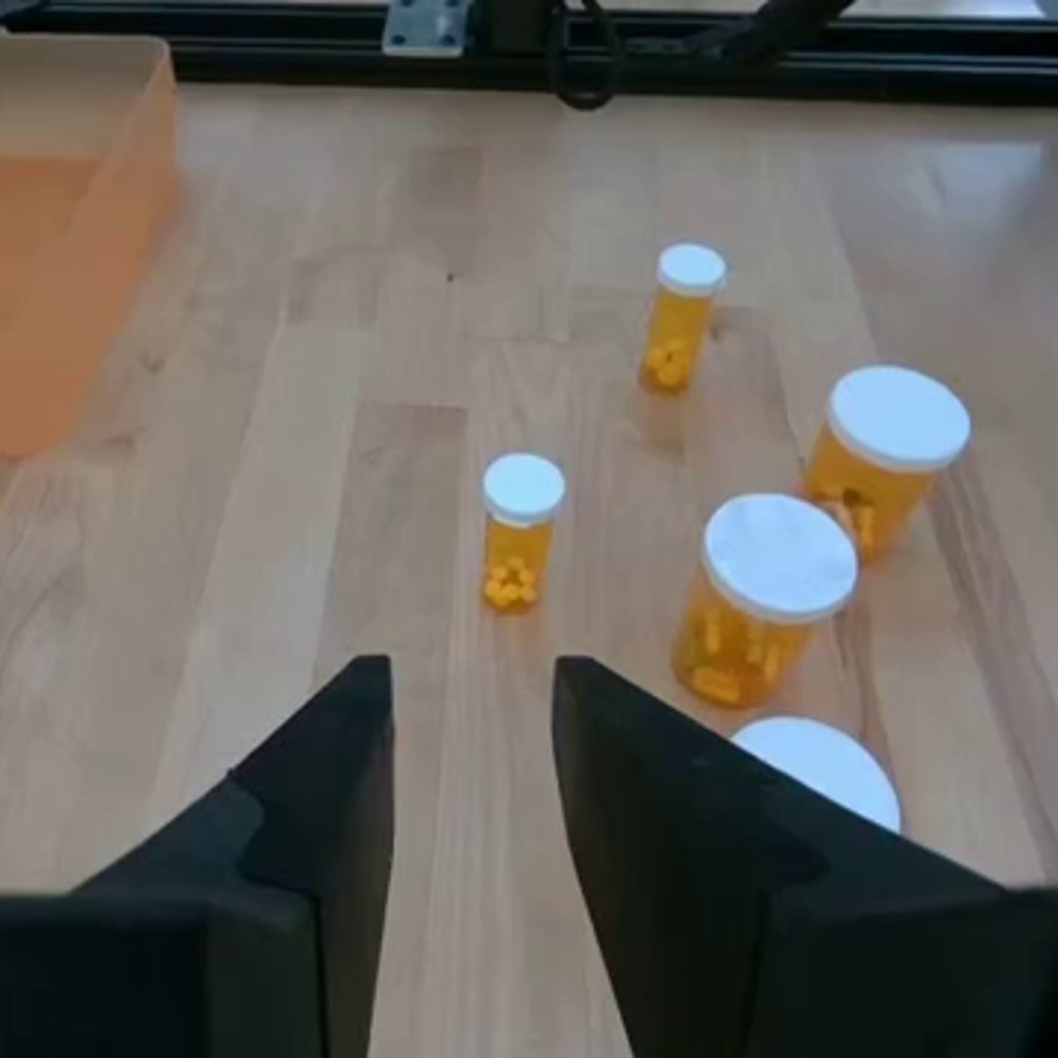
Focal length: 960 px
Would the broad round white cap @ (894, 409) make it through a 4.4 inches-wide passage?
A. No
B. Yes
B
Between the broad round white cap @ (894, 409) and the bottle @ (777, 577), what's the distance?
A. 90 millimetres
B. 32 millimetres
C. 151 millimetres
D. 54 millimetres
A
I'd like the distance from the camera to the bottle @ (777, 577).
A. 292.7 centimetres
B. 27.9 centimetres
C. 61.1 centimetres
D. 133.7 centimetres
B
